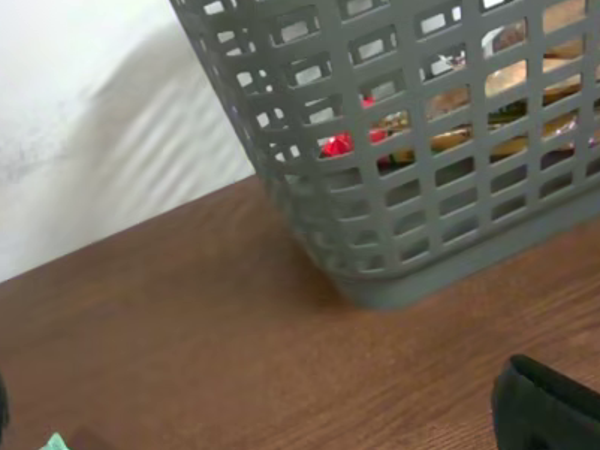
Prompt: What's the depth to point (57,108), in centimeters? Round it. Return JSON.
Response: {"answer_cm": 53}

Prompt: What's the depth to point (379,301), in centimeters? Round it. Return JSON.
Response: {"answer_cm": 35}

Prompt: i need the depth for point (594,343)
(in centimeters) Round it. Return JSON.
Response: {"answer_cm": 29}

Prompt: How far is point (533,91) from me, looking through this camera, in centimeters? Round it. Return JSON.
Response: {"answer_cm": 28}

